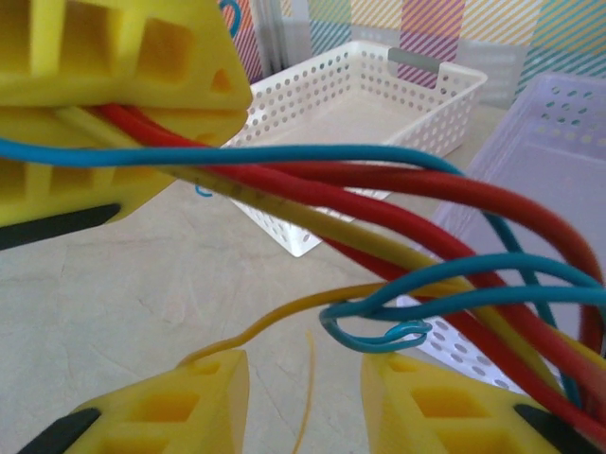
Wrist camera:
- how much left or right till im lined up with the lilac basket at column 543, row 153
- 27.7 cm right
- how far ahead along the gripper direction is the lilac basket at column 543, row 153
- 34.8 cm
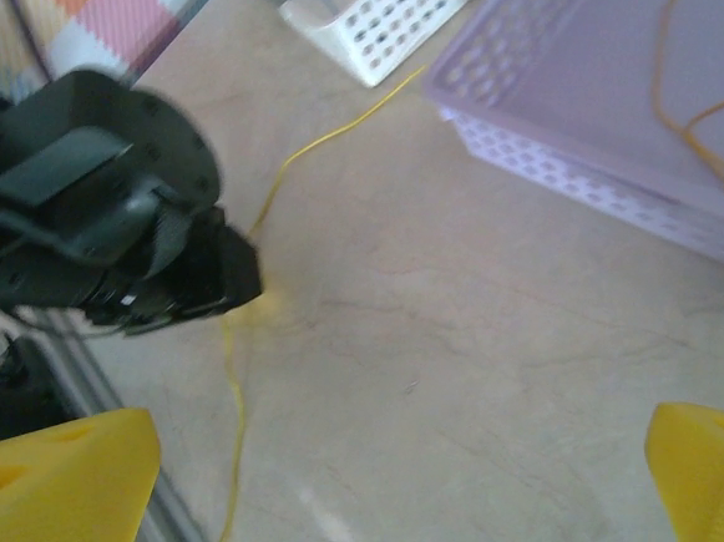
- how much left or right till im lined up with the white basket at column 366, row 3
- 2.3 cm left
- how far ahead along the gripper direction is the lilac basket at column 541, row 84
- 31.3 cm
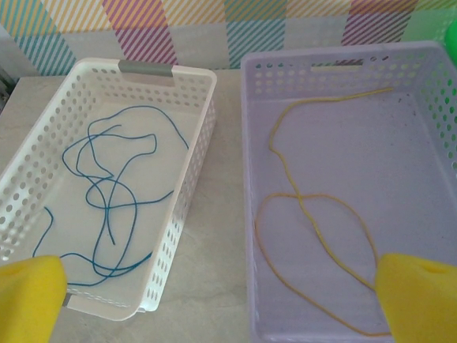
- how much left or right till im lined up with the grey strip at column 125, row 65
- 12.6 cm left
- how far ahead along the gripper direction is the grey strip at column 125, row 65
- 36.8 cm
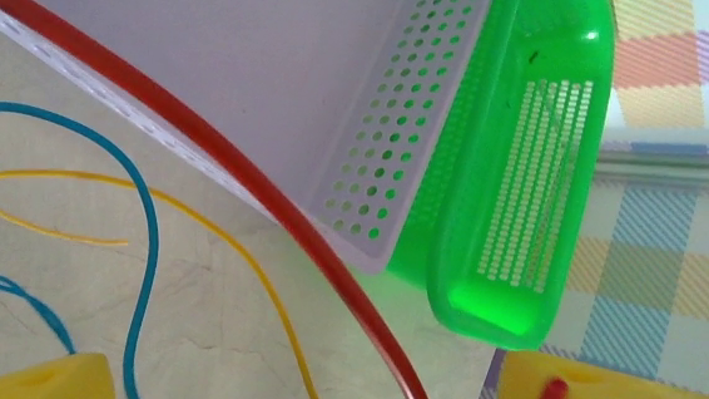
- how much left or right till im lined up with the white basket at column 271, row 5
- 2.0 cm left
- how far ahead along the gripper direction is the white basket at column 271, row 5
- 28.0 cm
